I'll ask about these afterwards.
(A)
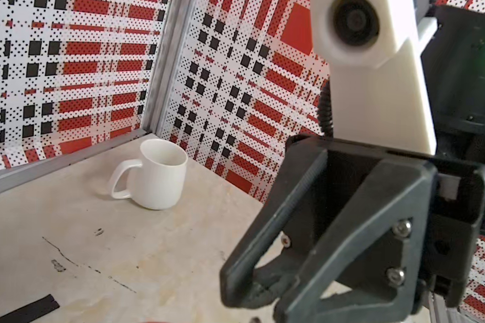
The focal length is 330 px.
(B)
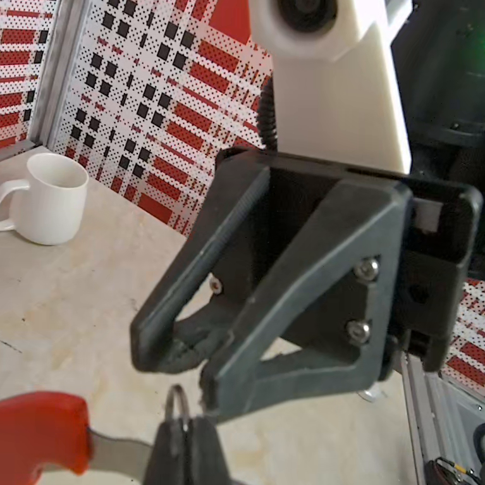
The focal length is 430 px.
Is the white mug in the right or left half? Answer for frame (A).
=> left
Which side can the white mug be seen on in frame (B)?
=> left
